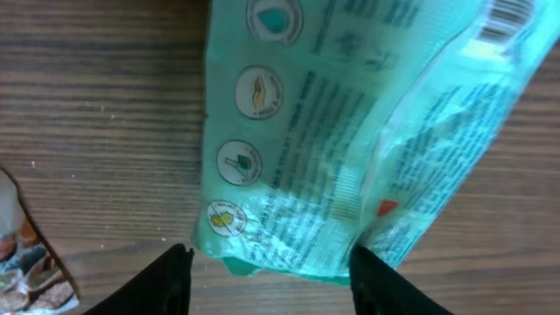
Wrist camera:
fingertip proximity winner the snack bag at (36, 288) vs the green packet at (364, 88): The green packet.
